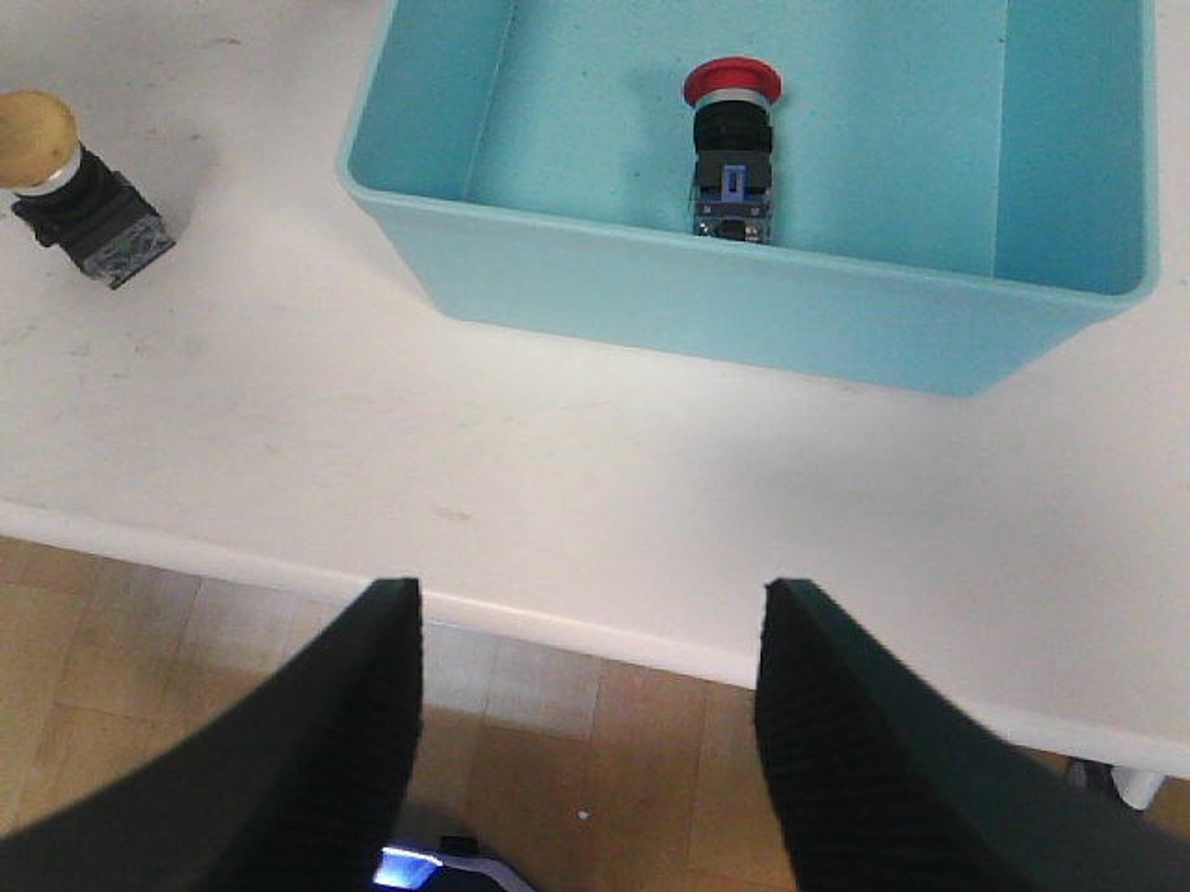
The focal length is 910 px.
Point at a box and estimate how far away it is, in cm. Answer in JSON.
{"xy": [964, 222], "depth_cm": 37.4}
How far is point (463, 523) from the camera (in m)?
0.350
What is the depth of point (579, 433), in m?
0.360
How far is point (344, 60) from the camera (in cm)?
41.0
